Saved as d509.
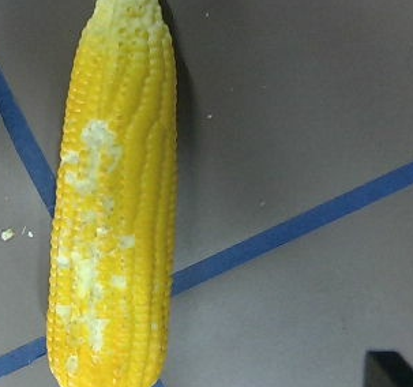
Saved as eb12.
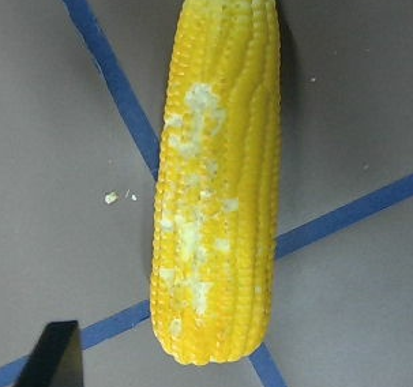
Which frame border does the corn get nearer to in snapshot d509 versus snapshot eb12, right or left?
Left.
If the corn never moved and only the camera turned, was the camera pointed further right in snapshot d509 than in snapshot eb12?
Yes.
